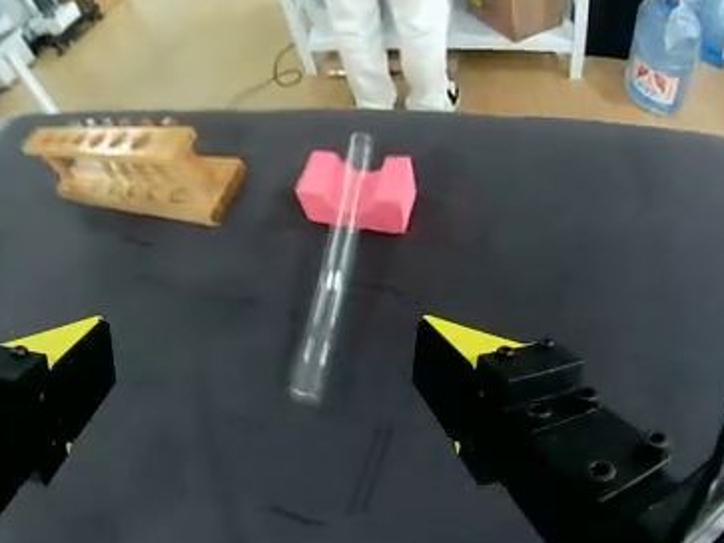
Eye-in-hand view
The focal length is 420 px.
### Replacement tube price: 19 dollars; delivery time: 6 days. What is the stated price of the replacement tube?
19 dollars

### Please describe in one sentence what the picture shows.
A clear glass tube leans on a notched pink block on a dark table, with a wooden rack to the left and two open gripper jaws in the foreground.

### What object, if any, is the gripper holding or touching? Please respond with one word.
Nothing

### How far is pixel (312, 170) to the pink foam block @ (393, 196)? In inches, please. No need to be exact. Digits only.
3

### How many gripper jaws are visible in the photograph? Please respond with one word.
Two

